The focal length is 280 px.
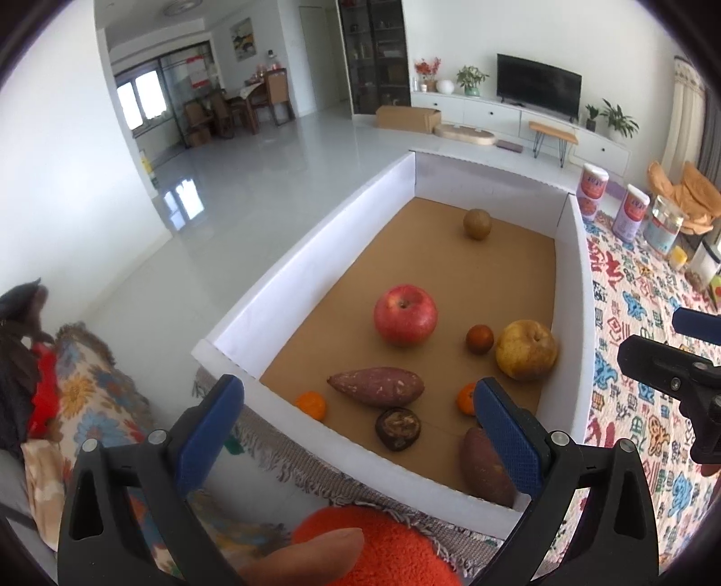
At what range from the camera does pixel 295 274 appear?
11.09 inches

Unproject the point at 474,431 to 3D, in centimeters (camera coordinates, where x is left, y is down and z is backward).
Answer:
(-10.3, 11.6, -20.7)

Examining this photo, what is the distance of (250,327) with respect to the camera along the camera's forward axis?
245mm

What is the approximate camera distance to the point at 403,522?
6.76 inches

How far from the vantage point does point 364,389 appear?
23.0 centimetres

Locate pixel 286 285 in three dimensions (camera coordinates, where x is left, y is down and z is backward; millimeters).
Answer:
(70, -13, -275)

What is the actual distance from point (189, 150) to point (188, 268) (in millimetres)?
3655

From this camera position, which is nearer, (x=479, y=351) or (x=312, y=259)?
(x=479, y=351)

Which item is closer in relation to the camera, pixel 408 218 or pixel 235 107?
pixel 408 218

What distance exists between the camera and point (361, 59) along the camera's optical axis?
2.36m

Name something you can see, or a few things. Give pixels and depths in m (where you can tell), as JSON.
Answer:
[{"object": "white-walled cardboard box", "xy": [311, 252], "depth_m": 0.294}, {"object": "small reddish fruit", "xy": [480, 338], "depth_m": 0.261}, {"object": "red apple", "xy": [404, 314], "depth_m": 0.256}, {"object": "cushioned seat", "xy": [90, 405]}, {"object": "yellow pear", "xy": [526, 349], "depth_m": 0.215}, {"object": "orange fuzzy sleeve", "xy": [383, 550]}]

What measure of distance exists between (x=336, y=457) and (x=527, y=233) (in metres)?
0.45

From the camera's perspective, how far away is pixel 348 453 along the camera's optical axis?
0.14 metres

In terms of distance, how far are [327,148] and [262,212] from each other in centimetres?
113.8

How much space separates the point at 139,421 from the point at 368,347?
0.65m

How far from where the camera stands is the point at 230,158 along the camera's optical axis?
8.771 feet

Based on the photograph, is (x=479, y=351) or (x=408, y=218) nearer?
(x=479, y=351)

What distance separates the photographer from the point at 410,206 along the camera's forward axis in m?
0.48
